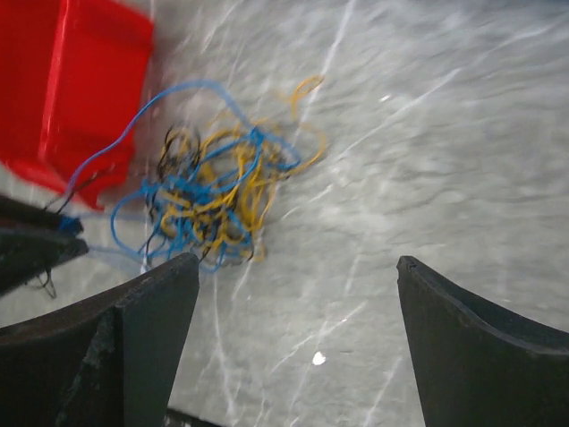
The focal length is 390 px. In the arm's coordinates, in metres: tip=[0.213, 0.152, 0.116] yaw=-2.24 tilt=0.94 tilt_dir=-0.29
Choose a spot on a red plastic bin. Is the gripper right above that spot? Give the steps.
Red plastic bin: at (63, 49)
Spot straight below the gripper: (383, 239)
Offset right in the image ≈ -0.204 m
Offset up in the image ≈ 0.131 m
Image right, in the arm's axes = (cos(yaw), sin(yaw)) = (cos(-2.24), sin(-2.24)) = (-0.620, -0.784)
Image up, in the arm's axes = (-sin(yaw), cos(yaw)) = (0.784, -0.620)
Move = offset right × image right + offset up × image up = -0.204 × (-0.620, -0.784) + 0.131 × (0.784, -0.620) = (0.229, 0.079) m
New position = tip + move = (0.213, 0.152) + (0.229, 0.079) = (0.442, 0.231) m
Distance to move = √(0.229² + 0.079²) = 0.242 m
Lined up (within 0.02 m)? 0.242 ≥ 0.02, so no
